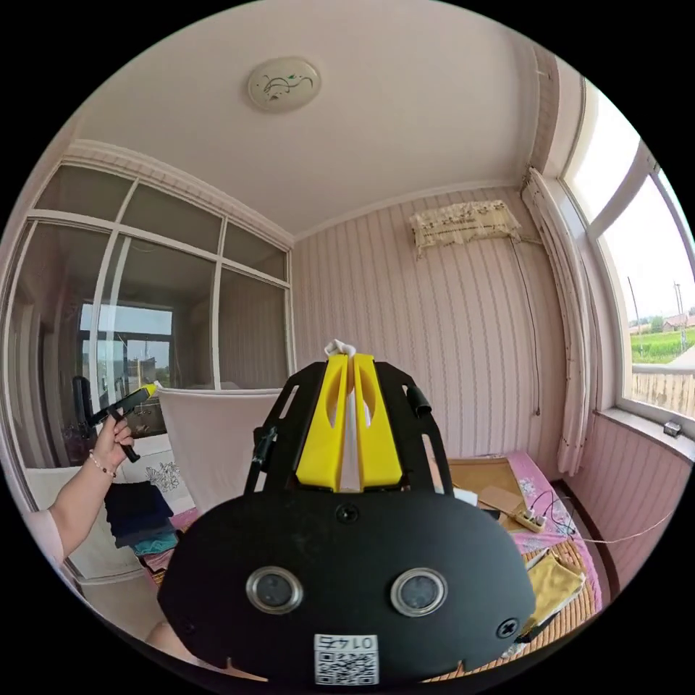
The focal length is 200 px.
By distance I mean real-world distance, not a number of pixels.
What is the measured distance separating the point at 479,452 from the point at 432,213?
6.974 ft

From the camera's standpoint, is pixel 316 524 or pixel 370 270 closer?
pixel 316 524

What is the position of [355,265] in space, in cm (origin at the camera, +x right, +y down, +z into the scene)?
(6.4, -87.7, 188.4)

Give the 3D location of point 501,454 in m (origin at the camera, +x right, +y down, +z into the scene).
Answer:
(1.300, 0.848, 1.323)

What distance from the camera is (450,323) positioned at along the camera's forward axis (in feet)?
5.050

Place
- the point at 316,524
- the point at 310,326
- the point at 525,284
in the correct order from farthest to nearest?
the point at 310,326, the point at 525,284, the point at 316,524

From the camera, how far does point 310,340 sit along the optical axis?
208.5 cm

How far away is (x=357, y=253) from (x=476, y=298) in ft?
3.871

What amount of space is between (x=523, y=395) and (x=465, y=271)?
113.6cm

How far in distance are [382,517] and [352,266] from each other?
6.794ft

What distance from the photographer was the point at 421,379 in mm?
1635

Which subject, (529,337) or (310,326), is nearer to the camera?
(529,337)

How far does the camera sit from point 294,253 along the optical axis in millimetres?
2214

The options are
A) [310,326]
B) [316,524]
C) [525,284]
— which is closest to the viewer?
[316,524]

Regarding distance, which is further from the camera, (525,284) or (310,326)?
(310,326)

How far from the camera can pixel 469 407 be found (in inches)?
57.70

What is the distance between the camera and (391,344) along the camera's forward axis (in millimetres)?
1748

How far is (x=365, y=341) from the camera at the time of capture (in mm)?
1847

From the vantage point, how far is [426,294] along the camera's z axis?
5.302 feet

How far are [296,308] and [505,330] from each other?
6.734 ft

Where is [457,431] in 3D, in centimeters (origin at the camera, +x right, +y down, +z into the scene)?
(91.3, 64.5, 149.5)

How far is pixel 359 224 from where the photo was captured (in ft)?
6.129

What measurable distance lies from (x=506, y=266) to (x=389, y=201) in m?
1.293
